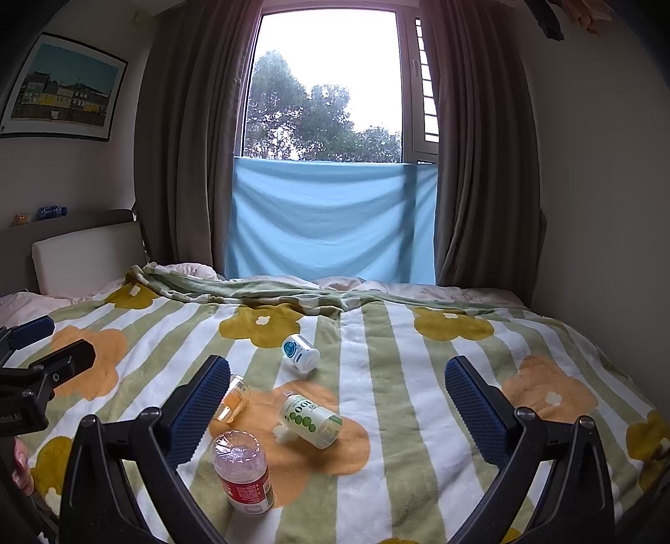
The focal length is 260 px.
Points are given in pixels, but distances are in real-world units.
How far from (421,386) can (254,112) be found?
1.441 m

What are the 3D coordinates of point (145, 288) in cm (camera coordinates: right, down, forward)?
(-70.1, 1.1, 76.9)

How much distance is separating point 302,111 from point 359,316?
1091mm

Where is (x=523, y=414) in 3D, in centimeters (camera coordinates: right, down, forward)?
(6.6, 4.5, 6.3)

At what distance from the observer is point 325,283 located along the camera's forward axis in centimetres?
104.4

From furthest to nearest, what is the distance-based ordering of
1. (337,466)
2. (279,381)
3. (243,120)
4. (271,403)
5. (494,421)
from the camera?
(243,120)
(279,381)
(271,403)
(337,466)
(494,421)

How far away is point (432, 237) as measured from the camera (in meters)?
1.227

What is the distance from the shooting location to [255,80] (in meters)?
1.045

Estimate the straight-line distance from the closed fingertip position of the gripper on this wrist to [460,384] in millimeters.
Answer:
64

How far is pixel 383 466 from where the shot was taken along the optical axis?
12.06 inches

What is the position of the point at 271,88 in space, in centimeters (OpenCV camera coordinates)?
(-33.8, -107.1, 106.6)

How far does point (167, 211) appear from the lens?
3.508 feet

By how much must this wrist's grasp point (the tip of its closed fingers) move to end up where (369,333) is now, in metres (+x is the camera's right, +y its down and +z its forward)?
(0.092, 0.091, 0.544)

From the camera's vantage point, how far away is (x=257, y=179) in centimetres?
117.5

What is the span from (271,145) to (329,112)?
1.153 feet

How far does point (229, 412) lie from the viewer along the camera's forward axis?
1.227 ft

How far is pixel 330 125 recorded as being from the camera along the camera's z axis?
3.739ft

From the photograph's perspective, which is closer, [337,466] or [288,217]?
[337,466]

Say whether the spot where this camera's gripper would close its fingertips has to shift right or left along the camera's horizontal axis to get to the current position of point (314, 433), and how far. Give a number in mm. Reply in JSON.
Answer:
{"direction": "left", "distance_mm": 30}

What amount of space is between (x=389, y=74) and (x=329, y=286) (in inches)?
47.54

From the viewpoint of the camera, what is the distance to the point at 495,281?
1.113 metres

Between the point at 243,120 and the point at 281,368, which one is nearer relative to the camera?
the point at 281,368

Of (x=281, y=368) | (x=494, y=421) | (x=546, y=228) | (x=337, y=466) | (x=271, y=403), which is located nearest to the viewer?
(x=494, y=421)

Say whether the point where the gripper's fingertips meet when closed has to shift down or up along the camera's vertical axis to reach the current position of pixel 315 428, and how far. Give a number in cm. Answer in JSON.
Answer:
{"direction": "down", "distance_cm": 16.7}

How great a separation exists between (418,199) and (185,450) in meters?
1.328

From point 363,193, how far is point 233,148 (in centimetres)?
67.9

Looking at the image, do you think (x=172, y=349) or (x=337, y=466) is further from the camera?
(x=172, y=349)
